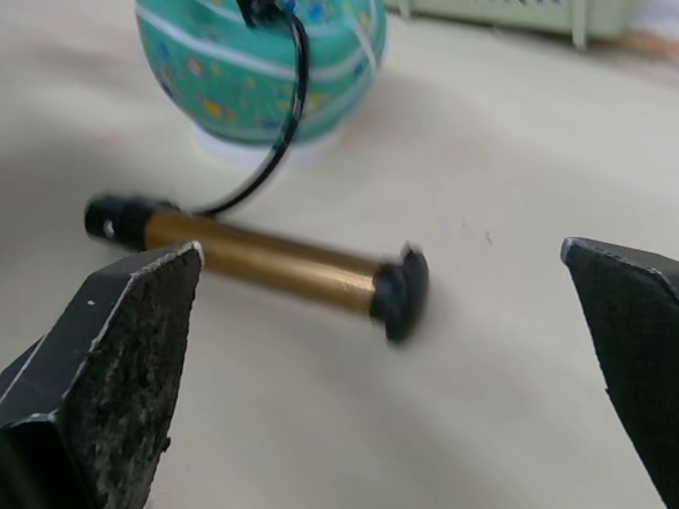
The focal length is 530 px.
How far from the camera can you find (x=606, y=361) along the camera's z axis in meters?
0.09

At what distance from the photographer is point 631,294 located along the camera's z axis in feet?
0.27

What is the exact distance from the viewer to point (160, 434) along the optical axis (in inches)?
3.22

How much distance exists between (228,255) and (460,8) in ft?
1.44

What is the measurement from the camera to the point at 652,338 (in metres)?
0.08

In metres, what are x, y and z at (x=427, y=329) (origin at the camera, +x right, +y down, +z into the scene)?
(0.043, 0.037, 0.265)

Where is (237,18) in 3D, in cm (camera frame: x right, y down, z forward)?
(-6.6, -15.4, 33.6)

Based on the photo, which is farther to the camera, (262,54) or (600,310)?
(262,54)

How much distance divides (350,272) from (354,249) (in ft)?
0.18

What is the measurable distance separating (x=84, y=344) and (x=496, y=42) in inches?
23.30

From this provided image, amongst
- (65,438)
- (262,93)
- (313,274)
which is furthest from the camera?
(262,93)

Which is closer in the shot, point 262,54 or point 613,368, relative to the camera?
point 613,368

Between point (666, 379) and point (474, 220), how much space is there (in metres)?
0.26

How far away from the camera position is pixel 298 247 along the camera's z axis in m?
0.27

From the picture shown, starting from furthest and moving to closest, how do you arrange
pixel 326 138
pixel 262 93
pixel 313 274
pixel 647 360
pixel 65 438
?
pixel 326 138 > pixel 262 93 > pixel 313 274 > pixel 647 360 > pixel 65 438

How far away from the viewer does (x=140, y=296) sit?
7.3 centimetres

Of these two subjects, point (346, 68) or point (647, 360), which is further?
point (346, 68)

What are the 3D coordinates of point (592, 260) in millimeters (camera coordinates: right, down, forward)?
(45, 1, 94)

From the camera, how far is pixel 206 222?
287 mm

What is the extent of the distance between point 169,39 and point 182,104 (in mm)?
41

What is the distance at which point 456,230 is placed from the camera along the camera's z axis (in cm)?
31.9

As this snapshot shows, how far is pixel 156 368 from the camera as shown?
0.08 meters
